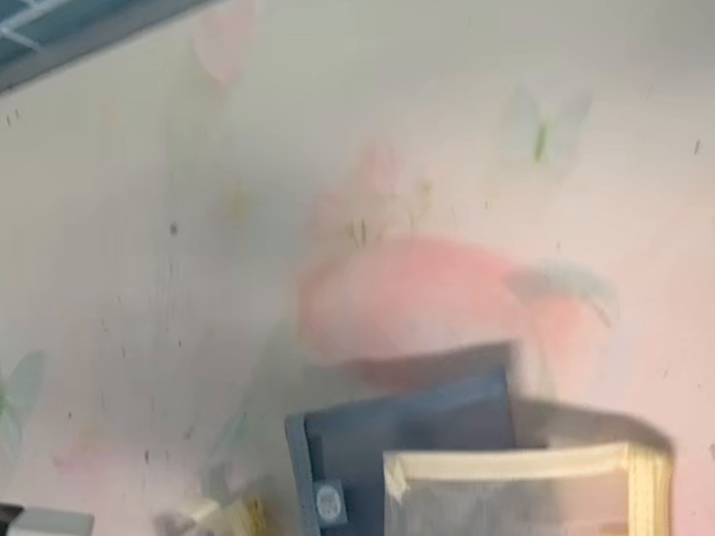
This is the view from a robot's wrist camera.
between the surface at (x=167, y=350) and the surface at (x=339, y=353) which is further from camera -> The surface at (x=167, y=350)
What's the z-distance of the surface at (x=329, y=388) from the camera? -> About 14.0 inches
Tell me the distance from the camera to the surface at (x=714, y=99). -> About 9.8 inches
Can you tell me which is farther away, the surface at (x=8, y=320) or the surface at (x=636, y=173)? -> The surface at (x=8, y=320)
